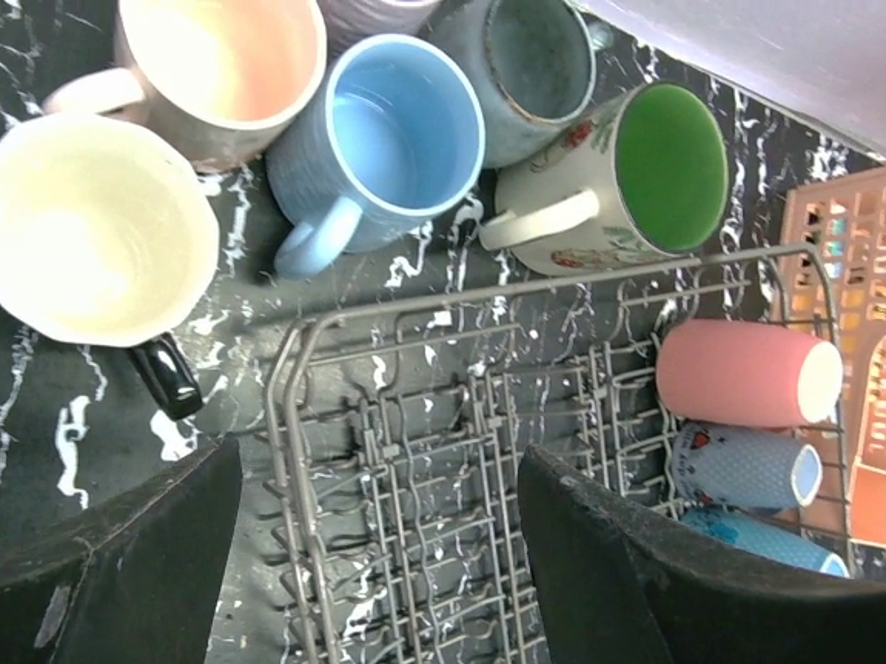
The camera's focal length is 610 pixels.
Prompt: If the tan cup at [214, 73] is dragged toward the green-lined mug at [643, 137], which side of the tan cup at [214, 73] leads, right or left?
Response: right

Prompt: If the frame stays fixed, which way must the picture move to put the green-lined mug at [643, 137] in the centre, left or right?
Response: left

